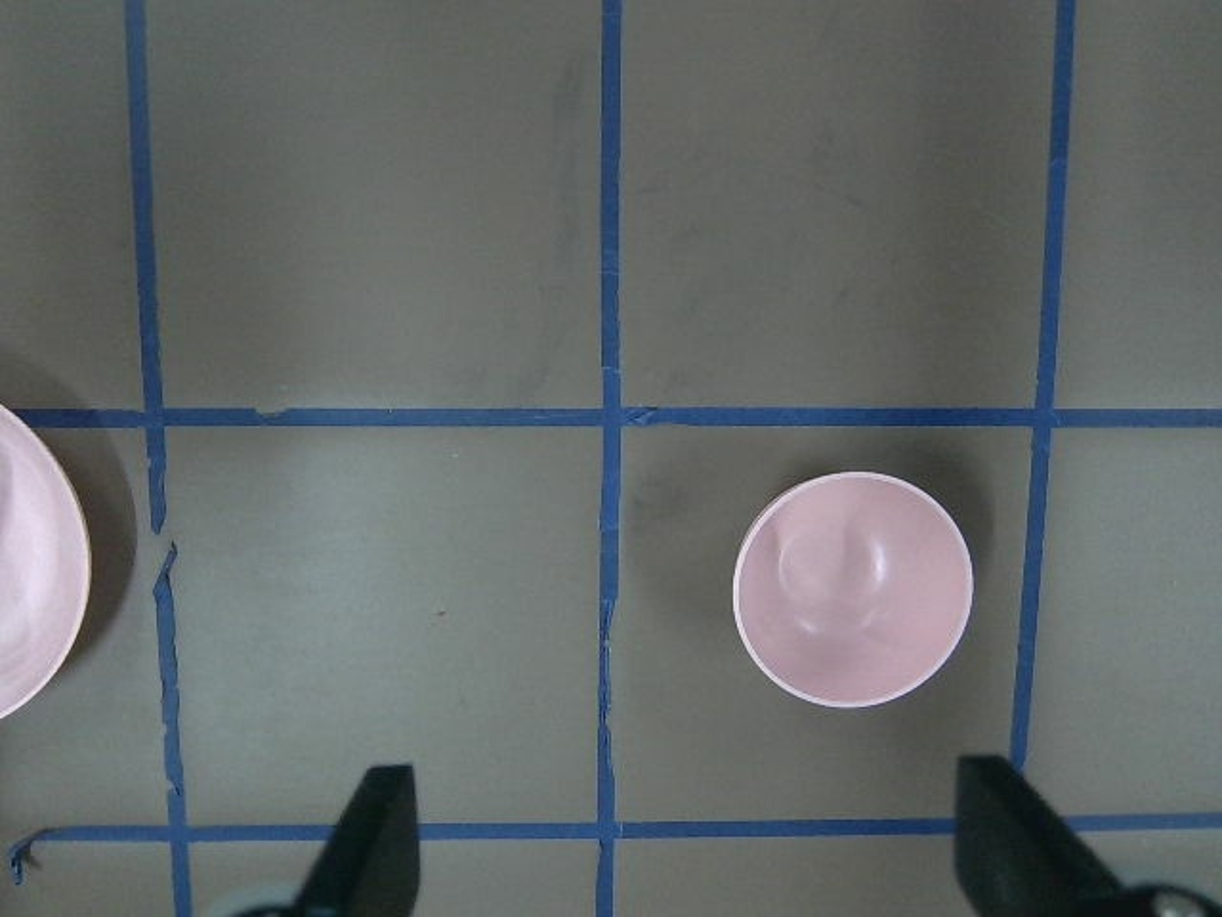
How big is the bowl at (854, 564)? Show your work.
True size ≈ 12.1 cm
Opposite edges: (734, 589), (972, 589)
Size in the image = 972 − 734 = 238 px
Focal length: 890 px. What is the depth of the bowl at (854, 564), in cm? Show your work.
Distance from the camera = focal length × true size ÷ size in the image = 890 × 12.1 ÷ 238 = 45.2 cm
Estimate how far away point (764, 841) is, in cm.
51.9
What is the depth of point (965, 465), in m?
0.491
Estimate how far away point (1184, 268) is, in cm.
47.7
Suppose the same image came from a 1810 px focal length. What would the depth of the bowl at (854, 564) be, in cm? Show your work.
Distance from the camera = focal length × true size ÷ size in the image = 1810 × 12.1 ÷ 238 = 92.0 cm
